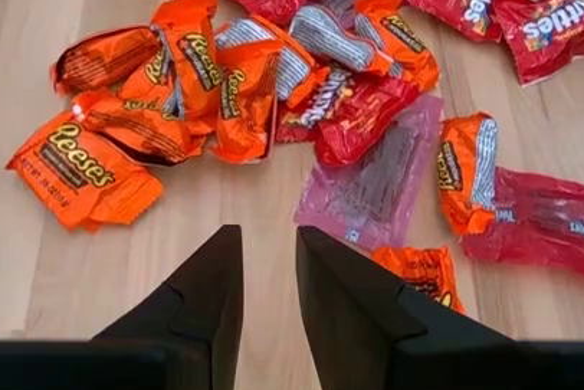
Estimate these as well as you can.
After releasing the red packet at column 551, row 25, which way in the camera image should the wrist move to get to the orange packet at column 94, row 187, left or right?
left
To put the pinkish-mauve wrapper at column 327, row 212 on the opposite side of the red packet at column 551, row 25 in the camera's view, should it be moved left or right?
right
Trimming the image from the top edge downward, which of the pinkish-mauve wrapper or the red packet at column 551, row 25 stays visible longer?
the pinkish-mauve wrapper
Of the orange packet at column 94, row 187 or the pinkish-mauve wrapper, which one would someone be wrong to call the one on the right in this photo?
the orange packet
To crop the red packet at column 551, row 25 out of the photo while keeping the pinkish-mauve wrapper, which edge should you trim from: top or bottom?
top
